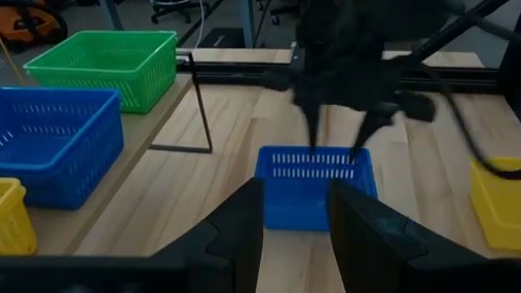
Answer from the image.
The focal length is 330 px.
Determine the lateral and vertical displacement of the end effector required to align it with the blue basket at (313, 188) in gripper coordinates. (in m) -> 0.050 m to the right, then 0.169 m down.
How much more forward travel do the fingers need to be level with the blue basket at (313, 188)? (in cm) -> 31.5 cm.
